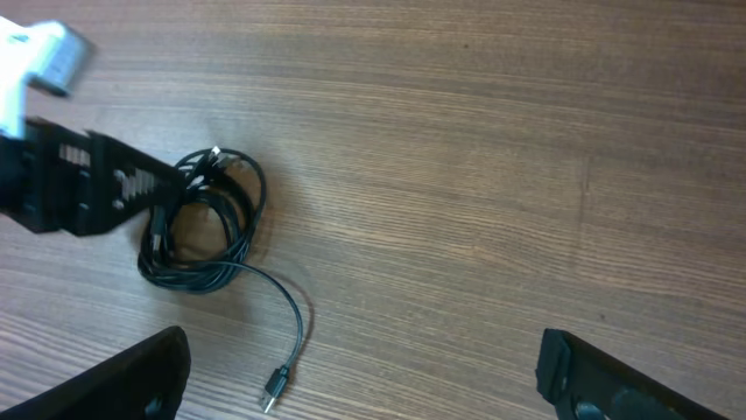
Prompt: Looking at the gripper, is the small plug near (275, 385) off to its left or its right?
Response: left

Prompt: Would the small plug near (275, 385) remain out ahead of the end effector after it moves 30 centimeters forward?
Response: no

